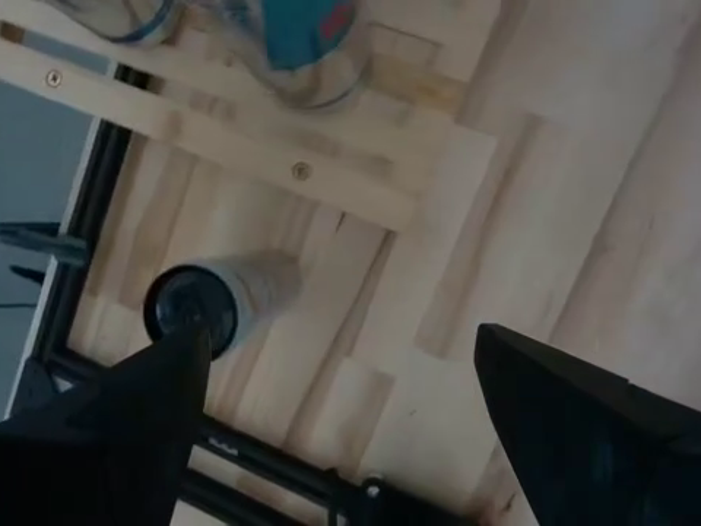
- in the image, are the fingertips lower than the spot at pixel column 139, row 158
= yes
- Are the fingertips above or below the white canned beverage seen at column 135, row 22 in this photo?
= below
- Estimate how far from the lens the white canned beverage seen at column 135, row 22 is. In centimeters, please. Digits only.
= 20.3
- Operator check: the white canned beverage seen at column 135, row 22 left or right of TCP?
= left
